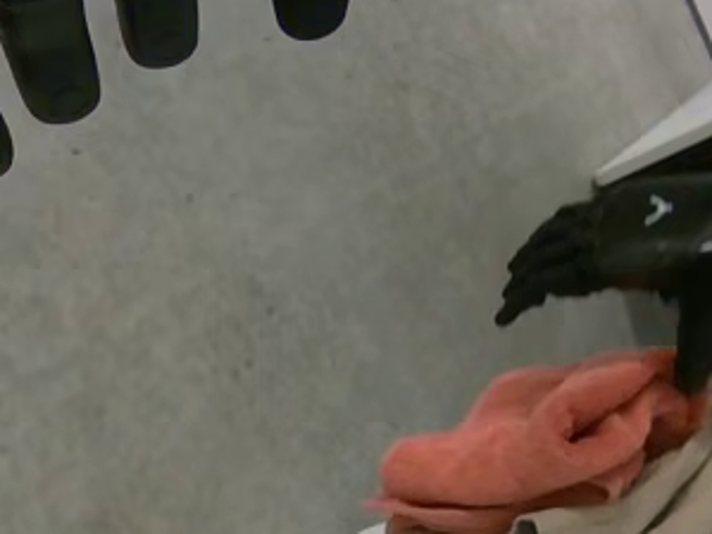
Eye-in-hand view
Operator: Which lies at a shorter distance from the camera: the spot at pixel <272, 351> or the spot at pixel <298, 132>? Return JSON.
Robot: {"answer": "spot at pixel <272, 351>"}
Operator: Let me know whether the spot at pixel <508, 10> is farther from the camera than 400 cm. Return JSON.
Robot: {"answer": false}
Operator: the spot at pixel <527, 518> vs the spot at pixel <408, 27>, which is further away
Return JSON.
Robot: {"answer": "spot at pixel <408, 27>"}
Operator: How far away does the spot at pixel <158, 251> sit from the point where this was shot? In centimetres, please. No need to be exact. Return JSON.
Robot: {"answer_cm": 91}
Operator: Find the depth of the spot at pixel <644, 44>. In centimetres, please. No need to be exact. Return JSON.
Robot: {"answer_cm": 224}
